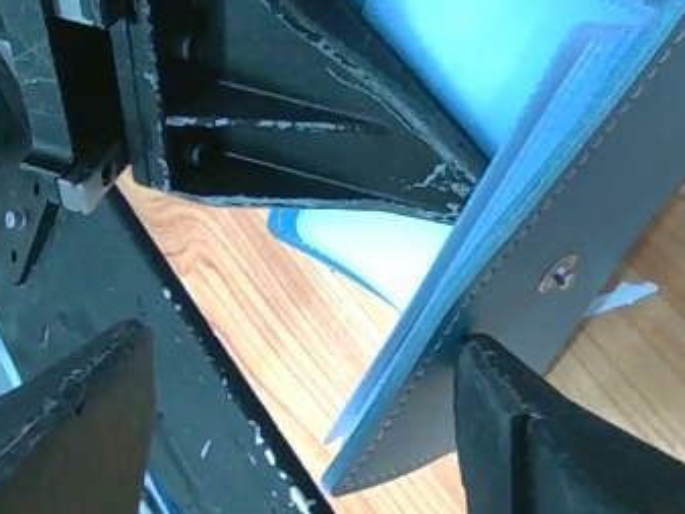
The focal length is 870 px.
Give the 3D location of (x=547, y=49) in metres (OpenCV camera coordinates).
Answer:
(0.042, -0.042, 0.177)

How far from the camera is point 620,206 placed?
16.0 centimetres

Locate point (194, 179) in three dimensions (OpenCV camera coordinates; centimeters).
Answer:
(-3.5, -1.8, 20.6)

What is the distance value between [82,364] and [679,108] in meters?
0.107

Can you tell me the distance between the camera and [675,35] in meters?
0.135

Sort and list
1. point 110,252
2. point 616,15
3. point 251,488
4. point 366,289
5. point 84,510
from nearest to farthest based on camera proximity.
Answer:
point 84,510 → point 616,15 → point 366,289 → point 251,488 → point 110,252

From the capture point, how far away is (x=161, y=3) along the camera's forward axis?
6.80 inches

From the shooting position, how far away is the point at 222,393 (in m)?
0.310

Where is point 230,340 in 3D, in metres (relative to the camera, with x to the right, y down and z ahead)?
(-0.039, 0.029, 0.305)

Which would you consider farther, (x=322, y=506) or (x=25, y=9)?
(x=322, y=506)

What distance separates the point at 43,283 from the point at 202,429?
128 mm

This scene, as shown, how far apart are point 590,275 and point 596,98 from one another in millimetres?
46

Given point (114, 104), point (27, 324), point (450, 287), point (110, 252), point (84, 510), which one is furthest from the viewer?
point (27, 324)

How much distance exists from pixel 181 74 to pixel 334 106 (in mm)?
34

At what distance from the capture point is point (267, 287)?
0.950 feet

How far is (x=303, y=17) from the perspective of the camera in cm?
16.9

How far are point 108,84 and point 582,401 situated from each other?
13.0 cm

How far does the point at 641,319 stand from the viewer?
0.638ft

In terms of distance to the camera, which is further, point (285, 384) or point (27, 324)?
point (27, 324)

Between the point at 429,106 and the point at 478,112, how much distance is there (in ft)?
0.037

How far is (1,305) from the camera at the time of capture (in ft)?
1.426

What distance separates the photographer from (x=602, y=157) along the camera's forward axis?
144 millimetres
